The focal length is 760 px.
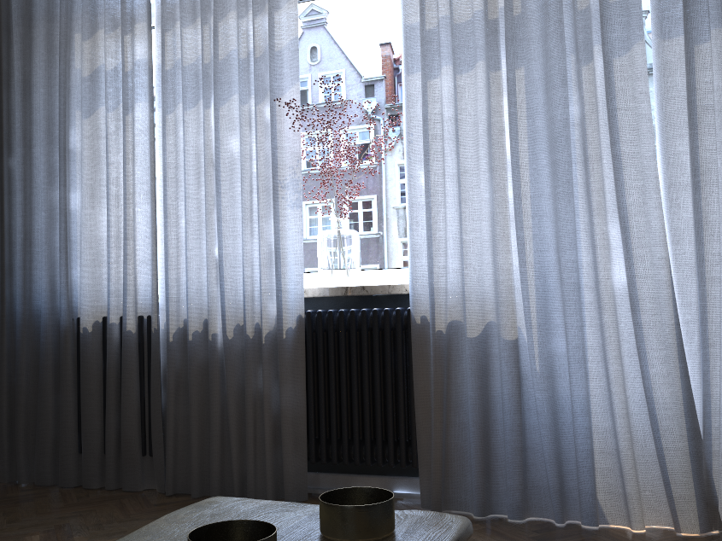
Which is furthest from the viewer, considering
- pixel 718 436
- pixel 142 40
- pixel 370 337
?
pixel 142 40

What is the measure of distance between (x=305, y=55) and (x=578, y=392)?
1915 mm

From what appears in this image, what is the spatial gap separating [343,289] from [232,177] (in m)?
0.64

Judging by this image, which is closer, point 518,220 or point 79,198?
point 518,220

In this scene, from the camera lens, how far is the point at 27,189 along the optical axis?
3.47 metres

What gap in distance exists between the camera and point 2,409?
11.3 feet

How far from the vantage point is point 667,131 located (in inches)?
99.1

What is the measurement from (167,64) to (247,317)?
112cm

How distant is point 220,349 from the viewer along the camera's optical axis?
3.06 meters

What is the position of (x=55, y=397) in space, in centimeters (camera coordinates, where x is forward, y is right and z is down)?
(339, -136, 57)

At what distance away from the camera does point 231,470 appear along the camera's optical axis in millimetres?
3059

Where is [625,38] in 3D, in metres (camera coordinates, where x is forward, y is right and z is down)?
(2.54, 0.89, -0.78)

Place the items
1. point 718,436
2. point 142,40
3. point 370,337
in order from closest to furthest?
point 718,436 < point 370,337 < point 142,40

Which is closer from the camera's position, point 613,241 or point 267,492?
point 613,241

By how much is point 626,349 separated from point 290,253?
1.29 m

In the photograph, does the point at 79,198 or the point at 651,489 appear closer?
the point at 651,489

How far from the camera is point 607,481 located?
2.51 metres

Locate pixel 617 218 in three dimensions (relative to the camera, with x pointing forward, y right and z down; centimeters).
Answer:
(256, 87, -18)

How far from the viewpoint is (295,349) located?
2.96 meters

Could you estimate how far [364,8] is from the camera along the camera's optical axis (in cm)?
334

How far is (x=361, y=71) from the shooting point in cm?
333

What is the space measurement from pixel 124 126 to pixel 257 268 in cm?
89

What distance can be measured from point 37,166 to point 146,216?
25.5 inches
